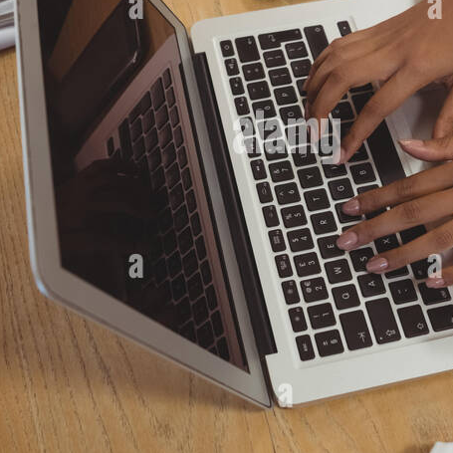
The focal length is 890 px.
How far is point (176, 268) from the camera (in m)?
0.534
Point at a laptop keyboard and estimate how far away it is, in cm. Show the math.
Position in the image: (318, 203)
Endpoints: (256, 38), (380, 348)
Span in pixels = sqrt((380 - 256)**2 + (348 - 38)**2) = 334 px
True span ~ 22.1 cm
Depth = focal length * true span / span in pixels = 890 * 22.1 / 334 = 58.9 cm
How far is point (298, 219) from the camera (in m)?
0.587
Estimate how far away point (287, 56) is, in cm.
66.1
